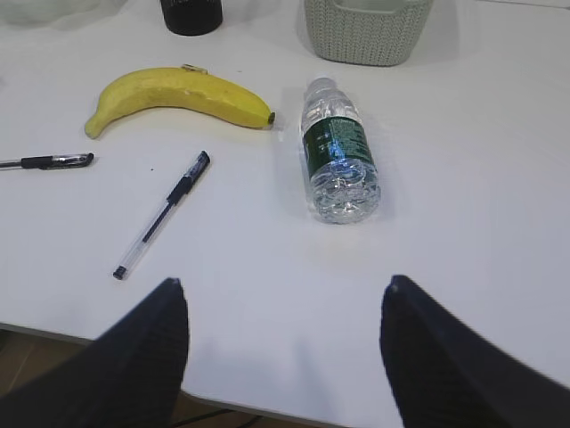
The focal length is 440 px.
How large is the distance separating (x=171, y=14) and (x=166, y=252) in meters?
0.35

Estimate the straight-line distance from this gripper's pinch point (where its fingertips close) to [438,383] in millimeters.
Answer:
50

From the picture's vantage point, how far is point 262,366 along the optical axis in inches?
12.64

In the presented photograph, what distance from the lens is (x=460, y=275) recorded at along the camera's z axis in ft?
1.19

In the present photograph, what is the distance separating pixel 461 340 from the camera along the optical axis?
85 millimetres

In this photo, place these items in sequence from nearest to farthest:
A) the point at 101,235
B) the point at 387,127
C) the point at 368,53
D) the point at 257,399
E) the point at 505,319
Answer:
the point at 257,399 → the point at 505,319 → the point at 101,235 → the point at 387,127 → the point at 368,53

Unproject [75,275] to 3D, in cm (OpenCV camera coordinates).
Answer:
(-17.6, 6.5, 36.8)

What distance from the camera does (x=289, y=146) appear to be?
1.502 feet

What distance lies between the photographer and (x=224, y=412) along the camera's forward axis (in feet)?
1.05

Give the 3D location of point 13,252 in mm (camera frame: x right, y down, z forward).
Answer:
(-236, 48, 382)

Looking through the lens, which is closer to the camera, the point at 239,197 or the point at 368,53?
the point at 239,197

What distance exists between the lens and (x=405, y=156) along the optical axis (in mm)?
448

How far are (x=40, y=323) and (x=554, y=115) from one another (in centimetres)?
53.9

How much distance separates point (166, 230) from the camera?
39.4cm

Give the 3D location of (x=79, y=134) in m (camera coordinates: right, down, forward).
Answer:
(-0.221, -0.067, 0.471)

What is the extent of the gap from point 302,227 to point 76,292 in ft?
0.64

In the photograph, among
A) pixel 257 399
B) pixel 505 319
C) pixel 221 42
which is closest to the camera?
pixel 257 399

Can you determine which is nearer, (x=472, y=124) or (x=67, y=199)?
(x=67, y=199)

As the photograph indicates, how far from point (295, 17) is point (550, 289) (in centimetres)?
46.1

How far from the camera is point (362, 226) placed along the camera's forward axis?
1.294 feet

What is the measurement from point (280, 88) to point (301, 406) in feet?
1.14

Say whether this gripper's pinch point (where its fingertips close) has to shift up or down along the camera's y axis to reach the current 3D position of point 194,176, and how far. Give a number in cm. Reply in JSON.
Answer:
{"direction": "up", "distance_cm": 4.5}

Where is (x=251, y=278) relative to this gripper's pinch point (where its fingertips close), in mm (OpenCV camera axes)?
(-28, 43, 243)

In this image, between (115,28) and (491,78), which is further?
(115,28)

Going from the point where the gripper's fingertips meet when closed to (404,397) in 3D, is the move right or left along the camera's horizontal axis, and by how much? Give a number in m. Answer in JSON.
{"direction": "right", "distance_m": 0.029}

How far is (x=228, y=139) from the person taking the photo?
1.525 feet

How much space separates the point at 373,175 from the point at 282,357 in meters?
0.16
